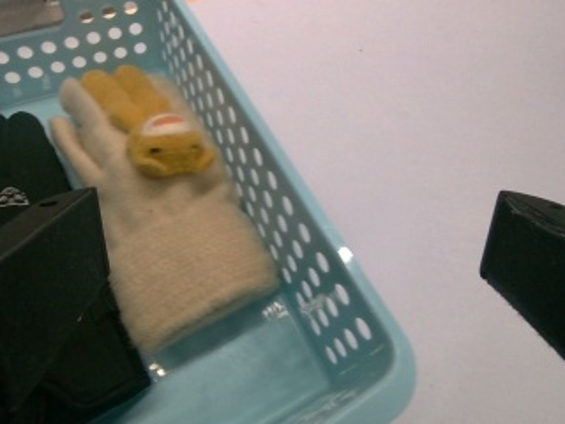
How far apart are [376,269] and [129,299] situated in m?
0.14

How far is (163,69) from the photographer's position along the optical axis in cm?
29.8

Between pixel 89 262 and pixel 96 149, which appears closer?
pixel 89 262

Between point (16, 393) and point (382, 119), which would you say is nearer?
point (16, 393)

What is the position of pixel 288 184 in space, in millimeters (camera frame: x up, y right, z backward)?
(12, 2, -167)

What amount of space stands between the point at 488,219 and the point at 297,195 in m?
0.17

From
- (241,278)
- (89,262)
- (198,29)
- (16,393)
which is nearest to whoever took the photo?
(16,393)

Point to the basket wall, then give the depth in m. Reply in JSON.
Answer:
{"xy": [293, 239], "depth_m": 0.179}

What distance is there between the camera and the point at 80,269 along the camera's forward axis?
0.260ft

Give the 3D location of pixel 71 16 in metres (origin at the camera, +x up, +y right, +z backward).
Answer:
(0.129, -0.140, -0.247)

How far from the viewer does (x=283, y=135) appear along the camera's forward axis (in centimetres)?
28.6

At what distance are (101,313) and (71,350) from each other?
0.067 feet

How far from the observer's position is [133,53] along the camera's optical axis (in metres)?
0.28

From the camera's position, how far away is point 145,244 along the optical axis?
181 millimetres

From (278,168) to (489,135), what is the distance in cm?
22.3

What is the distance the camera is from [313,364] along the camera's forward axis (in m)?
0.20

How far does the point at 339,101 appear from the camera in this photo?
31.2 centimetres

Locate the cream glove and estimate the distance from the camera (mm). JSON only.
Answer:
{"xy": [170, 239], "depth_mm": 182}

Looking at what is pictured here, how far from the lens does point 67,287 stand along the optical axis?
75 millimetres
